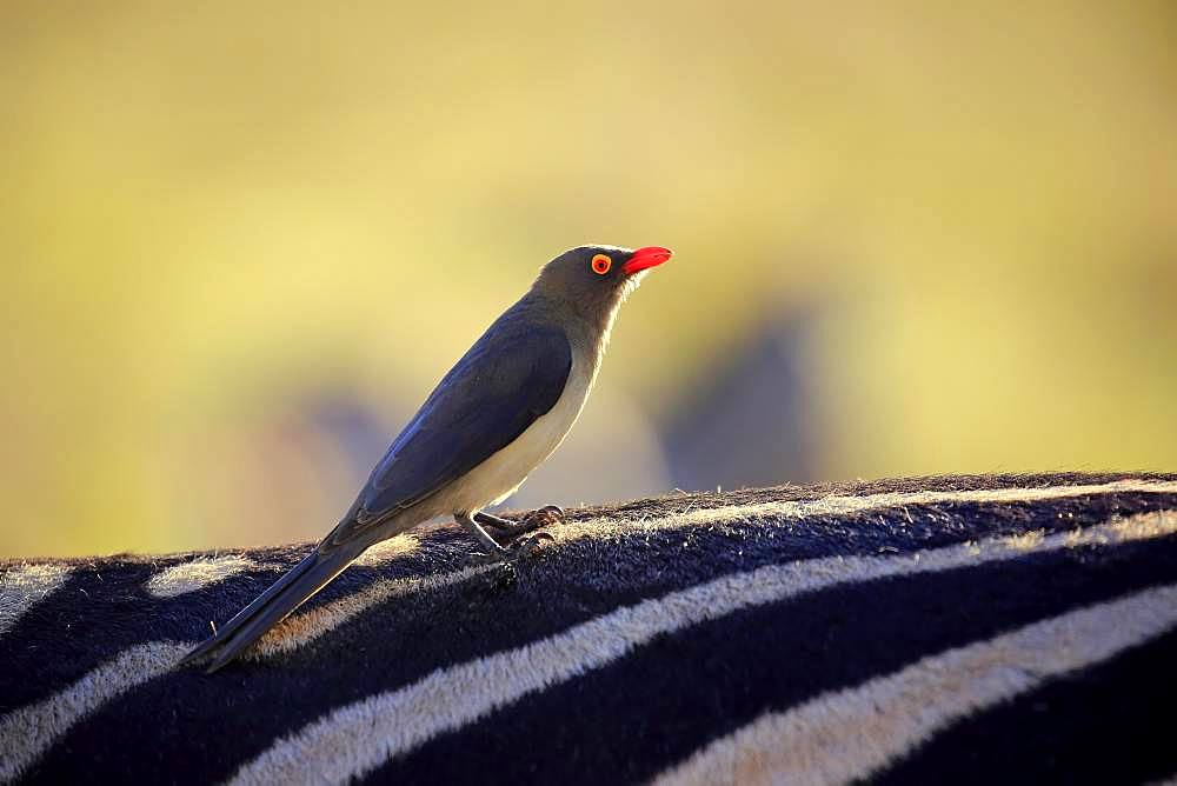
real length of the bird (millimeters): 193
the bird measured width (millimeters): 55
